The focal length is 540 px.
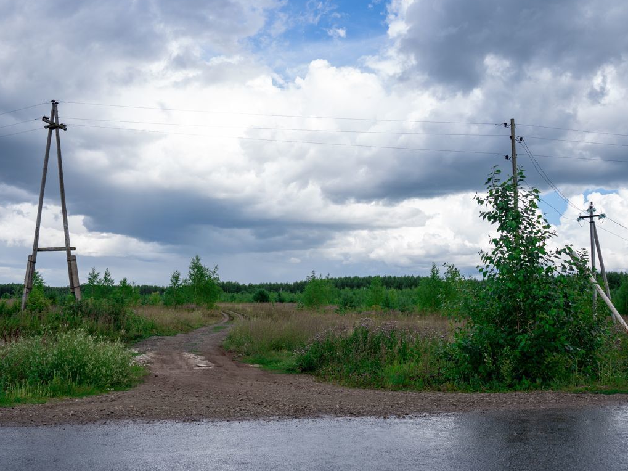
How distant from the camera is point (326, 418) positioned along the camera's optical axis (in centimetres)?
901

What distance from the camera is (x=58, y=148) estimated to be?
24.6 metres

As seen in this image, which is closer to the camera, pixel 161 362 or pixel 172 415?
pixel 172 415

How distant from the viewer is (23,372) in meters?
12.2

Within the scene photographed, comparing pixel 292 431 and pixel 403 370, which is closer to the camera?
pixel 292 431

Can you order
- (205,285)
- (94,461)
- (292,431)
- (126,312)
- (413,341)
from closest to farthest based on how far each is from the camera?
(94,461) < (292,431) < (413,341) < (126,312) < (205,285)

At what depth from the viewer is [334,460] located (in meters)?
6.41

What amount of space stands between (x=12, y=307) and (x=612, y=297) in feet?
198

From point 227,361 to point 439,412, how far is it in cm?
1121

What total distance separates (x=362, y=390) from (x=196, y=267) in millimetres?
43707

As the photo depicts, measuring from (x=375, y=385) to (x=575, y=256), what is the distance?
616 centimetres

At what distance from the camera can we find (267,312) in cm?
4062

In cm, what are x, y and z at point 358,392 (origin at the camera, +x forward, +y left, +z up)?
(1303, -107, -376)

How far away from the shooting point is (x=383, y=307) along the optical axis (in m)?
55.5

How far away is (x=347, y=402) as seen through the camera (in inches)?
431

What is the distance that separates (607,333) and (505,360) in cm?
299

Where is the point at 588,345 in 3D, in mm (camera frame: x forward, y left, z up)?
(14190, -6973, -2802)

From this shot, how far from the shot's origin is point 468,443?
284 inches

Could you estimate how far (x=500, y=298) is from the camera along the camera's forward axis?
14232 millimetres

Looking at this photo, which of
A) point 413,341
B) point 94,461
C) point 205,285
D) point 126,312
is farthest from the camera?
point 205,285

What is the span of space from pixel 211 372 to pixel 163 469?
10463 mm

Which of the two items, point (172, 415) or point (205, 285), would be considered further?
point (205, 285)

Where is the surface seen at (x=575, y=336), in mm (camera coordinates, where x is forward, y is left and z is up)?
(14162, -6625, -2565)
